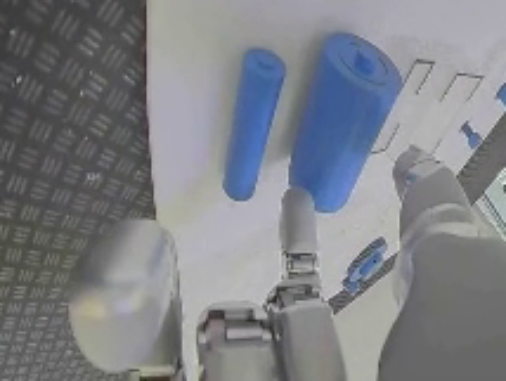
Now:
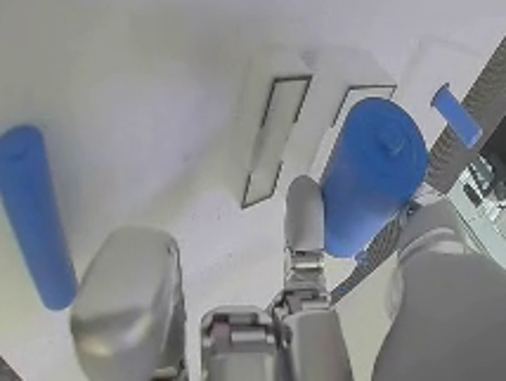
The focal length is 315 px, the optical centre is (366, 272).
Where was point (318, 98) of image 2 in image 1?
[433, 77]
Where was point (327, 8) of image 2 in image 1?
[444, 12]
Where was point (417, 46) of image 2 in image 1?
[493, 46]
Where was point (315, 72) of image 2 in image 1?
[435, 58]
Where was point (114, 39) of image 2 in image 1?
[326, 5]
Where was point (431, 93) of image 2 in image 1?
[497, 86]
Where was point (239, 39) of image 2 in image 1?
[392, 25]
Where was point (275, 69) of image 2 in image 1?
[412, 52]
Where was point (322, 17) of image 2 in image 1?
[440, 19]
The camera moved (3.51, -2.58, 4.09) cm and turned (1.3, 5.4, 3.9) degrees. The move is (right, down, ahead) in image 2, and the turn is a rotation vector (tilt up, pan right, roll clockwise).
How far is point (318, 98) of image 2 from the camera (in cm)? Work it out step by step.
In image 1: (433, 77)
Lens distortion: too large to triangulate
Depth by eye: about 11.8 cm
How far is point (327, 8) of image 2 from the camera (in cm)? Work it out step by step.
In image 1: (444, 12)
Lens distortion: too large to triangulate
Depth by eye: about 10.4 cm
